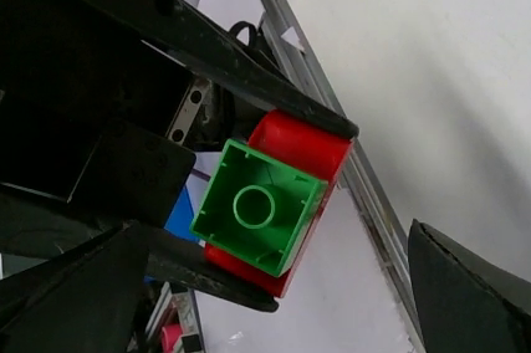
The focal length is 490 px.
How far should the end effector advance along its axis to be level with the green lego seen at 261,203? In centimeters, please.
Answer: Roughly 0.9 centimeters.
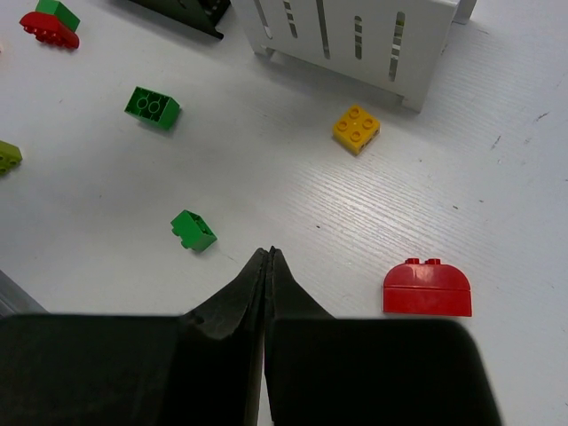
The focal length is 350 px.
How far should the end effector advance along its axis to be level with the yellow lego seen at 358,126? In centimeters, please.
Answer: Roughly 18.3 centimeters.
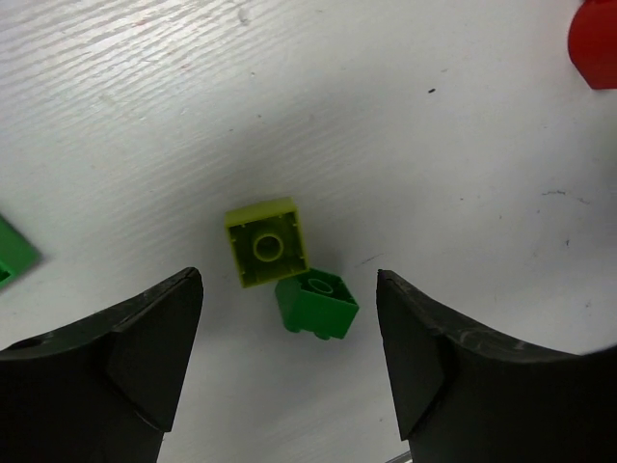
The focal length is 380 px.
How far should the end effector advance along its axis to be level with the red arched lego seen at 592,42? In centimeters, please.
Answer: Roughly 9.9 centimeters.
